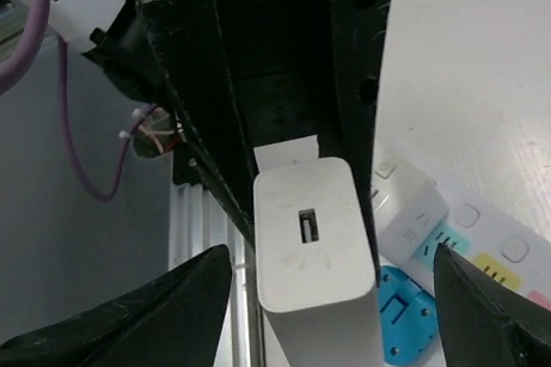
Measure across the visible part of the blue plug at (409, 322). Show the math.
Actual span ≈ 6.4 cm
Edges: (404, 272), (413, 363)
Span in pixels = √((413 − 404)² + (363 − 272)²) = 91 px
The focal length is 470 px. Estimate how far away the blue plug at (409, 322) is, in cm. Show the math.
Depth = focal length × actual span / span in pixels = 470 × 6.4 / 91 = 33.1 cm
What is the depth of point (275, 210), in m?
0.143
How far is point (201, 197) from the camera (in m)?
0.492
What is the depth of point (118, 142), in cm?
58.9
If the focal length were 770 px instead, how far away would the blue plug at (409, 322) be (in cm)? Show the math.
Depth = focal length × actual span / span in pixels = 770 × 6.4 / 91 = 54.2 cm
